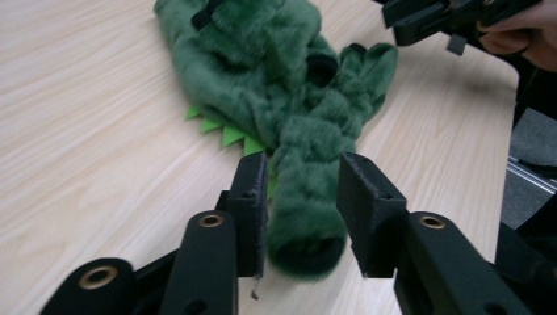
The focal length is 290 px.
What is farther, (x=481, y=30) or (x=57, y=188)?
(x=481, y=30)

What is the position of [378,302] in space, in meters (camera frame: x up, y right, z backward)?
(-0.089, 0.062, -0.174)

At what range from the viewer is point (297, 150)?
19.4 centimetres

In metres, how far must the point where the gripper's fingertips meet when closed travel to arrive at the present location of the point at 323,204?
0.056

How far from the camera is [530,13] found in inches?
8.95

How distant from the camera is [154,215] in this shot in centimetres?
18.2

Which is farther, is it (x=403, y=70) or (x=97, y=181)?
(x=403, y=70)

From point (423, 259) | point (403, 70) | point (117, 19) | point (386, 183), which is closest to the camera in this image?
point (423, 259)

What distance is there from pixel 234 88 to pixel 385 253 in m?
0.176

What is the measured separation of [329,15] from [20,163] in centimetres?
35.1

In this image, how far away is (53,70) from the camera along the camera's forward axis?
23.7cm

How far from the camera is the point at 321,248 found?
154 mm

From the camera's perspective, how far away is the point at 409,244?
0.229 feet

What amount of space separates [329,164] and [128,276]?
0.491 ft

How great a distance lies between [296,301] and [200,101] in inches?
6.20

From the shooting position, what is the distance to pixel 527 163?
115.3 centimetres

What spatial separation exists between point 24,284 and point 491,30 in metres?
0.368

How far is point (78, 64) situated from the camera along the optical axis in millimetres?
245

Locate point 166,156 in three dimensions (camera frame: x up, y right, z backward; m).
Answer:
(0.001, -0.082, -0.207)

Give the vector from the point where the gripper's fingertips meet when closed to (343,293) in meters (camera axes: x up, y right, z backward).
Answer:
(-0.076, 0.030, -0.061)

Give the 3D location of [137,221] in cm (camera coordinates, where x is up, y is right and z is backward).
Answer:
(-4.0, -8.9, -17.8)

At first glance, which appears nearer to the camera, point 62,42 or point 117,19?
point 62,42

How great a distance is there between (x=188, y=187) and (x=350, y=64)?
18.3cm

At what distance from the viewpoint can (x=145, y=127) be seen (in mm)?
219

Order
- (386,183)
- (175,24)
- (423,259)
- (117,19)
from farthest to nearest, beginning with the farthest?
(117,19) → (175,24) → (386,183) → (423,259)

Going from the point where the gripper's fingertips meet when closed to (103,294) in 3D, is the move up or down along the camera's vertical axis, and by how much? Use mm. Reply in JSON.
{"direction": "down", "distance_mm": 18}

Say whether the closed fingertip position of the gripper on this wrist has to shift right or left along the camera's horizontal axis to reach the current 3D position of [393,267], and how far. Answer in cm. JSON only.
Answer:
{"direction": "right", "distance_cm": 2.3}
